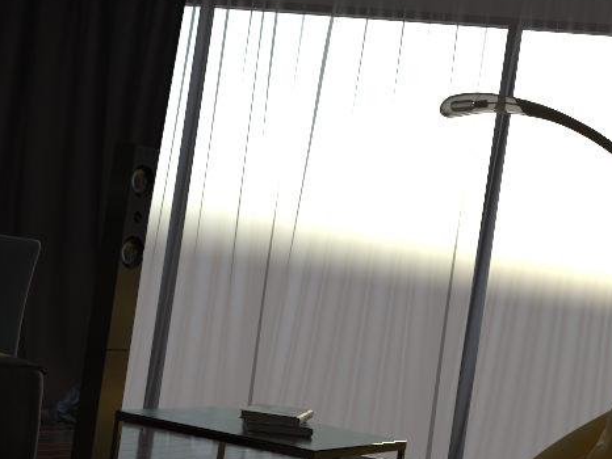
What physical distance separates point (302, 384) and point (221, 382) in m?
0.48

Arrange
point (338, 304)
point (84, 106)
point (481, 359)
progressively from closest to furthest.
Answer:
point (481, 359) < point (338, 304) < point (84, 106)

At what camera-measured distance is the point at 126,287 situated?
136 inches

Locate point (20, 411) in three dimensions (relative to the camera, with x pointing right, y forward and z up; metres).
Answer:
(-0.68, 3.01, -0.45)

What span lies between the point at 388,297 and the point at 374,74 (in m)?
1.24

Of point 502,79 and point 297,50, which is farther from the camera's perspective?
point 297,50

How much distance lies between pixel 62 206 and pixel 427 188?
2222 mm

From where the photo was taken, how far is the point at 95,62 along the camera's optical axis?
709 cm

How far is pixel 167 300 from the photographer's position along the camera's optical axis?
6933mm

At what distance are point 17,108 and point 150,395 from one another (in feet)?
6.15

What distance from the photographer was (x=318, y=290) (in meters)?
6.55

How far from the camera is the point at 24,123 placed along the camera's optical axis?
737 centimetres

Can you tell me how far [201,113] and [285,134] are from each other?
0.56 m

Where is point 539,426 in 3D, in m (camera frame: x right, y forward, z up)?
(1.19, 5.86, -1.02)

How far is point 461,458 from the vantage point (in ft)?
19.7

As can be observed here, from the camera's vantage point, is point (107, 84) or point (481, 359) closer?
point (481, 359)

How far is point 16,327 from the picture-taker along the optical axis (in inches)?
177

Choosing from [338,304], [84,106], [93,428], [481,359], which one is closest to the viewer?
[93,428]

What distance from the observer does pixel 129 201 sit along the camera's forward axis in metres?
3.42

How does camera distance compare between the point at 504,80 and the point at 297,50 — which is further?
the point at 297,50

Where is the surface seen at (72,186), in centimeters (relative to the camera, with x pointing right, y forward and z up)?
(-129, 707, 23)

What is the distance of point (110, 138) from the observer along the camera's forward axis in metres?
6.99

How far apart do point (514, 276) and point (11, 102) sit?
3176 mm
